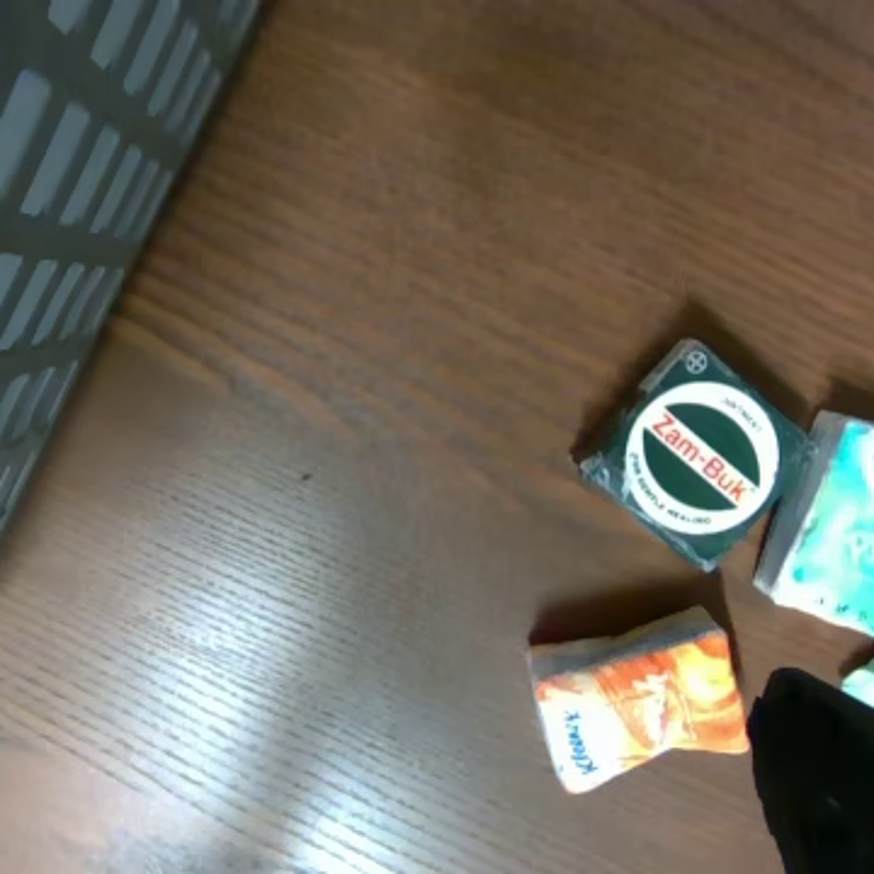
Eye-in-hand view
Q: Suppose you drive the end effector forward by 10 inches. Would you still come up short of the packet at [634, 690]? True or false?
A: false
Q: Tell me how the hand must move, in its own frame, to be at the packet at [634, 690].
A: It's 4.0 inches to the right, 5.4 inches down and 5.8 inches forward in the gripper's frame.
